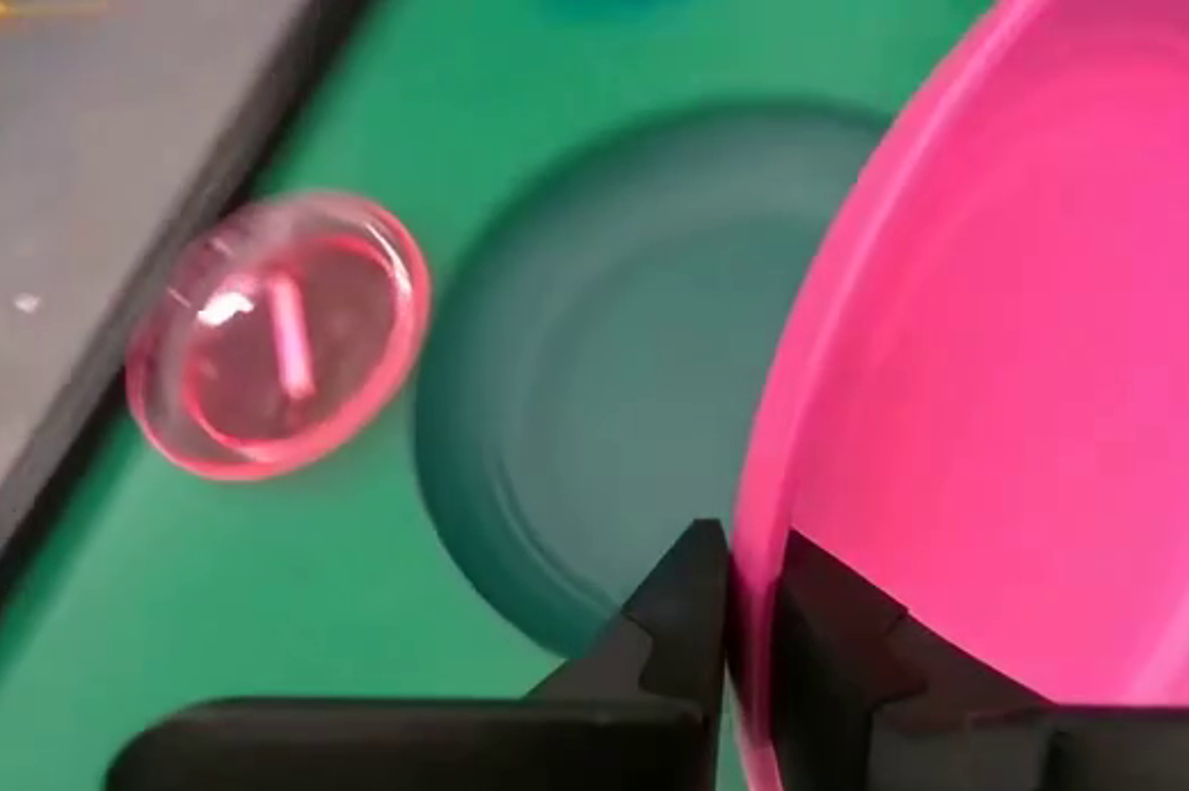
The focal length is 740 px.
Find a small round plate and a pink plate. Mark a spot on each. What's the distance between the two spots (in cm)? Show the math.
Small round plate: at (273, 350), depth ≈ 37.7 cm
Pink plate: at (1071, 424), depth ≈ 14.2 cm
Gap across the image ≈ 28.1 cm
Depth gap = 37.7 - 14.2 = 23.5 cm
Total distance = √(gap across the image² + depth gap²) = √(28.1² + 23.5²) = 36.6 cm
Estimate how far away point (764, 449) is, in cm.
8.8
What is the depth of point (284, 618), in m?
0.32
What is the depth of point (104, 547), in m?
0.35
